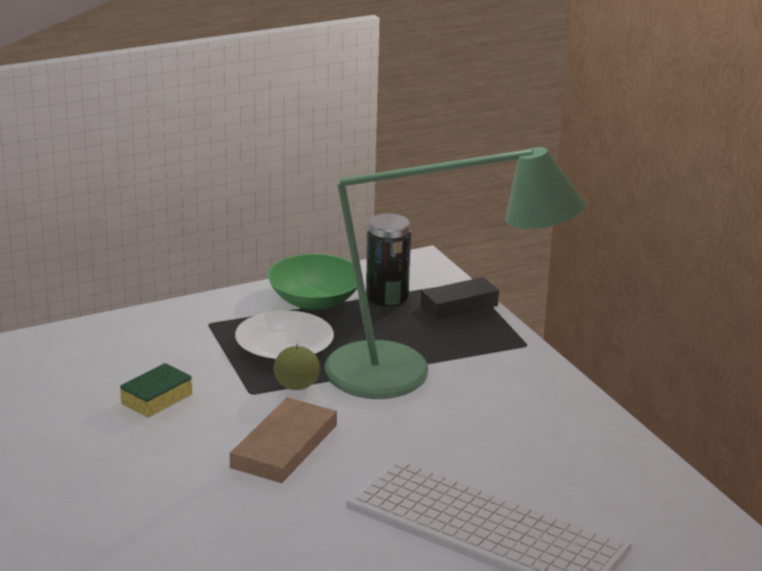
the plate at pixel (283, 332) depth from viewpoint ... 2.7 m
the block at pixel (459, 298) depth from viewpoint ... 2.7 m
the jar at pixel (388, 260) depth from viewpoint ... 2.7 m
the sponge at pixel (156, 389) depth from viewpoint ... 2.4 m
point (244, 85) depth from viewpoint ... 2.9 m
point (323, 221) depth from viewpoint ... 3.1 m
